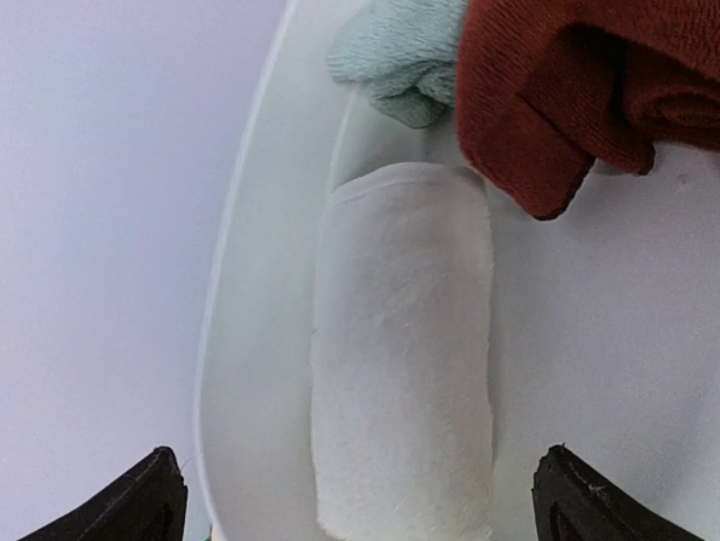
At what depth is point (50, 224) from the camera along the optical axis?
0.174 meters

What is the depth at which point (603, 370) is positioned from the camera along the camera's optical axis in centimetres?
11.4

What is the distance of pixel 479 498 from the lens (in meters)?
0.115

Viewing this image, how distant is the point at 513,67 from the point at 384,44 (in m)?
0.061

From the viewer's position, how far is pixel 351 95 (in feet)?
0.547

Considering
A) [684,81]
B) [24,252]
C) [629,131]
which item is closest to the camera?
[684,81]

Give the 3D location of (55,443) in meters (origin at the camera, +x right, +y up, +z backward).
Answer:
(-0.210, -0.120, -0.216)

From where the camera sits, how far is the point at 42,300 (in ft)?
0.605

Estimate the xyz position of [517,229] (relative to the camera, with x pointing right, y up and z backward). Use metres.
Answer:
(0.058, 0.015, -0.146)

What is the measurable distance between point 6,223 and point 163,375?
13.8 centimetres

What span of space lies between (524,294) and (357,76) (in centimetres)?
10.3

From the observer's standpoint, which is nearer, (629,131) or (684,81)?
(684,81)

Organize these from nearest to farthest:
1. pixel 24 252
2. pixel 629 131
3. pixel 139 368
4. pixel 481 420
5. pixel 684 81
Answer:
pixel 684 81
pixel 629 131
pixel 481 420
pixel 24 252
pixel 139 368

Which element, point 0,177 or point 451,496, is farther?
point 0,177

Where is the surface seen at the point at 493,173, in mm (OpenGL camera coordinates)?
(36, 26, -105)

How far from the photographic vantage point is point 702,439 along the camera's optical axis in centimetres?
8.5

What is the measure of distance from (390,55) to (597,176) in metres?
0.081

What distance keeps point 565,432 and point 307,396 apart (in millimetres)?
102

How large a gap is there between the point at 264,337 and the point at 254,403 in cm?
2.9

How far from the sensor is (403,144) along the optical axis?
0.184 m

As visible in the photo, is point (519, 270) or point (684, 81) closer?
point (684, 81)

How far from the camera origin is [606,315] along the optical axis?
116 millimetres

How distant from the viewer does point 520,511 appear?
0.124 m
